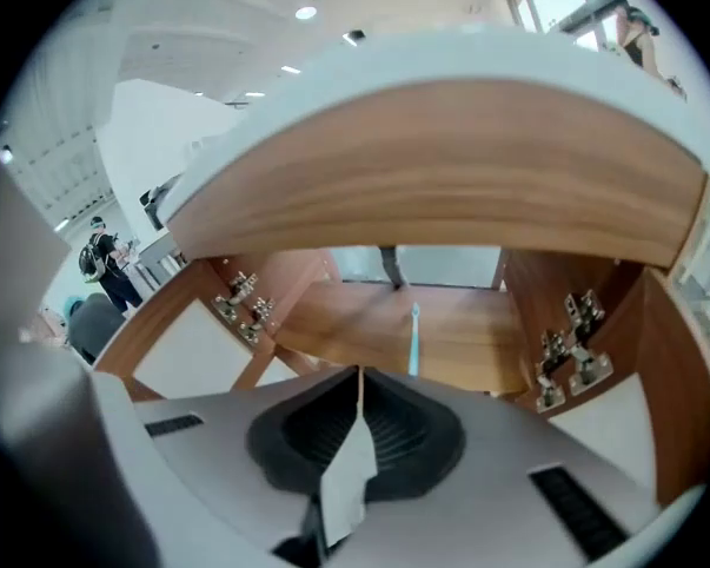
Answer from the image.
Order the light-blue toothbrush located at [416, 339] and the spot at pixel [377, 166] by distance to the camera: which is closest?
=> spot at pixel [377, 166]
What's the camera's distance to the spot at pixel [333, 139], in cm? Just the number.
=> 6.6
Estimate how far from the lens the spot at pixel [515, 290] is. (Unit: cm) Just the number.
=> 30.3
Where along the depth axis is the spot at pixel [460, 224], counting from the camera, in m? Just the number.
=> 0.068
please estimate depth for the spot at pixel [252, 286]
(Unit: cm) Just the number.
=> 34.3
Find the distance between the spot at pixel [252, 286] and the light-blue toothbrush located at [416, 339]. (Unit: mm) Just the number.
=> 346
